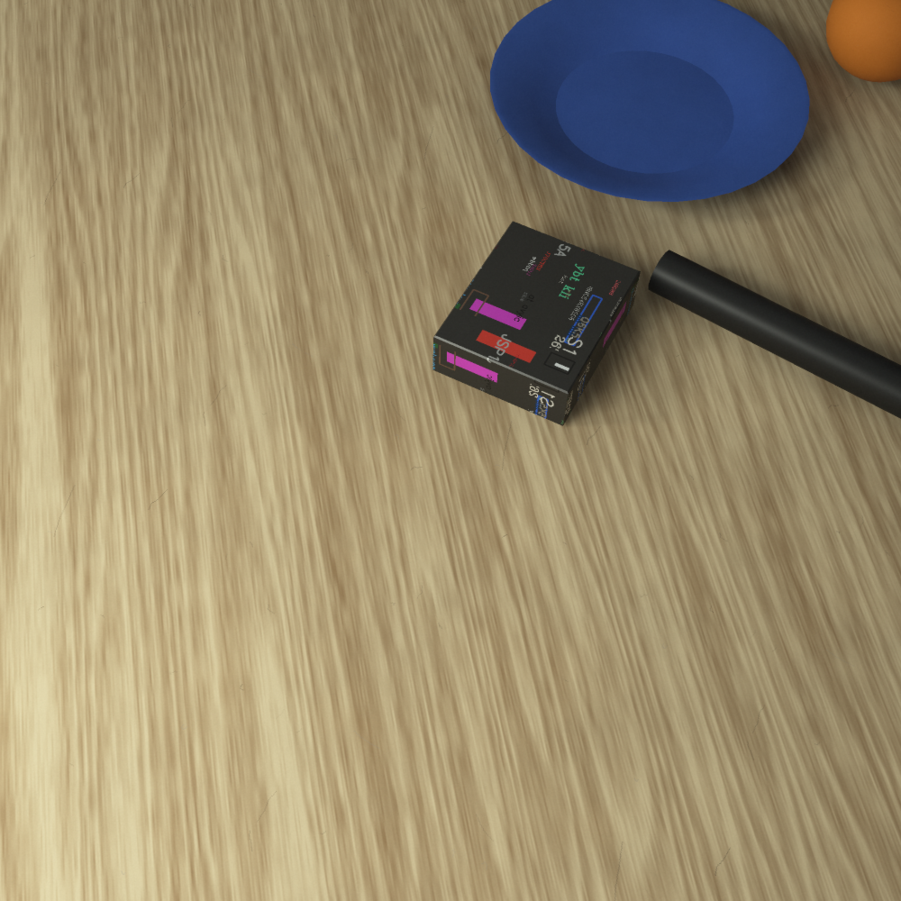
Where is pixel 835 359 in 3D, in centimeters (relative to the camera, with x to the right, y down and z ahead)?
(20.0, -4.7, 69.1)

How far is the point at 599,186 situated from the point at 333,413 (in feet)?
0.67

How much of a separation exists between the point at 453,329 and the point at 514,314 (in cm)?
3.3

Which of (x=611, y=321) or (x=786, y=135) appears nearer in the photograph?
(x=611, y=321)

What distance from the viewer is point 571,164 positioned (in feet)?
2.55

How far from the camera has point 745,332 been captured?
0.71 metres

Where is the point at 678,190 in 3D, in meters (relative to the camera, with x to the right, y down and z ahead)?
(0.130, -0.149, 0.764)

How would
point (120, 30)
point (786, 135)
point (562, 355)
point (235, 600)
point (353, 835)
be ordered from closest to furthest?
point (353, 835) → point (235, 600) → point (562, 355) → point (786, 135) → point (120, 30)

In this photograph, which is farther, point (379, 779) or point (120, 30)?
point (120, 30)

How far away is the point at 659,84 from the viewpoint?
0.83m

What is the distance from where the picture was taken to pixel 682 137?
807 mm

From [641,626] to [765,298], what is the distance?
0.655 ft

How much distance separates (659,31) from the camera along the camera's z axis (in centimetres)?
85.2

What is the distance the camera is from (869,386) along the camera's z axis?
0.69 meters

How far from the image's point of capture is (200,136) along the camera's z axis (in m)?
0.80

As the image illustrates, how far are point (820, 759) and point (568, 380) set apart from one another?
0.22 metres

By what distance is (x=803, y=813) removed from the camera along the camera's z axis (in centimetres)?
58.0

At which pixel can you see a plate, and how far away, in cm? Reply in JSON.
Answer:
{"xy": [650, 95], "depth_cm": 82.7}
